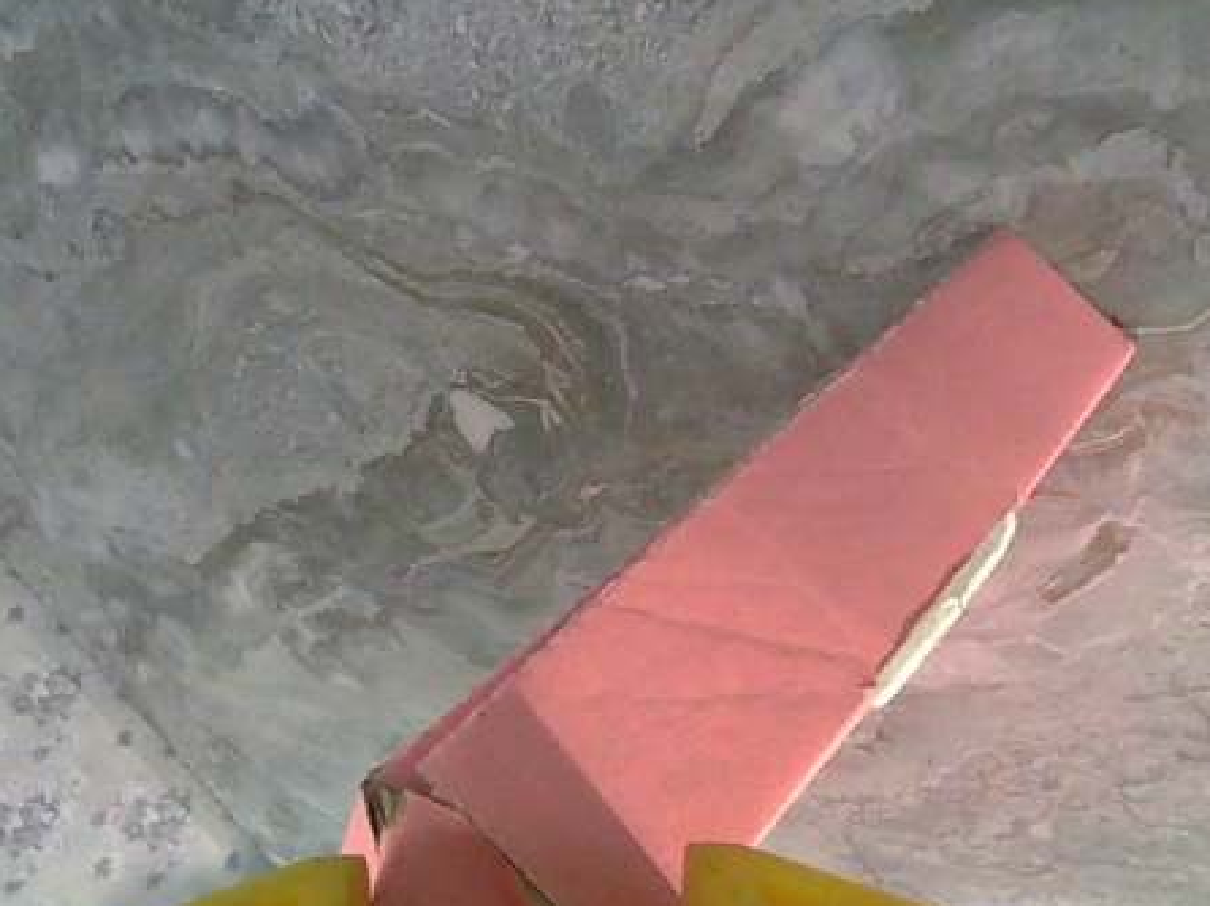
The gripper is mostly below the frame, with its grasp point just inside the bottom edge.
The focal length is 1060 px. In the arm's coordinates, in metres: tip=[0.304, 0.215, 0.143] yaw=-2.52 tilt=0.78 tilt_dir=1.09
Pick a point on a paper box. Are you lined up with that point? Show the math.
Paper box: pixel (790, 633)
Spot straight below the gripper: (548, 881)
Error right in the picture ~ 0.002 m
Error up in the picture ~ 0.000 m
Picture right, in the arm's axes = (cos(yaw), sin(yaw)) = (cos(-2.52), sin(-2.52)) = (-0.813, -0.582)
Picture up, in the arm's axes = (-sin(yaw), cos(yaw)) = (0.582, -0.813)
Move = error right * picture right + error up * picture up = 0.002 * (-0.813, -0.582) + 0.000 * (0.582, -0.813) = (-0.002, -0.001) m
Target = tip + move = (0.304, 0.215) + (-0.002, -0.001) = (0.302, 0.214) m
Length of the move = sqrt((-0.002)**2 + (-0.001)**2) = 0.002 m
Lined up (within 0.02 m)? 0.002 < 0.02, so yes
